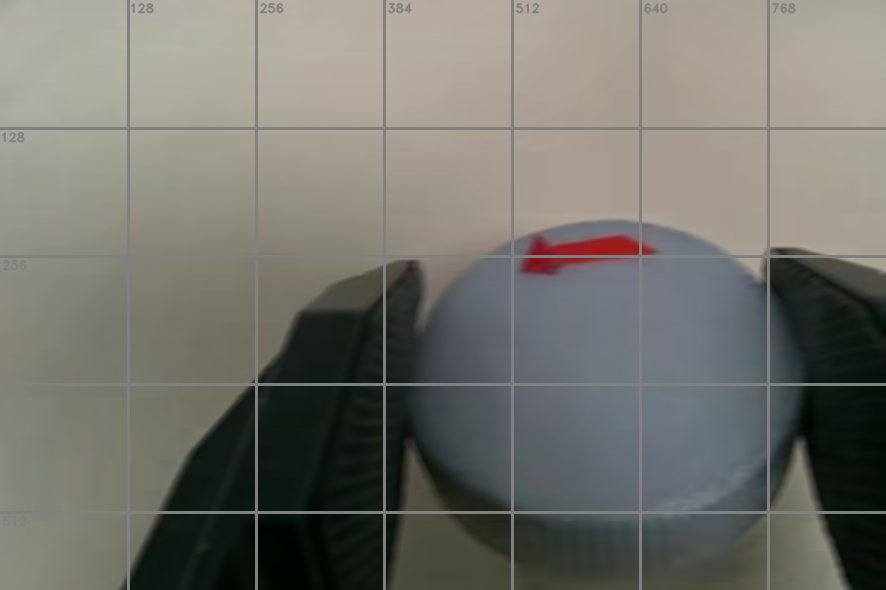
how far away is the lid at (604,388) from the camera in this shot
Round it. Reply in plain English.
Relative to the camera, the lid at (604,388) sits at a depth of 3 in.

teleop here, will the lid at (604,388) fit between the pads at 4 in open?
Yes

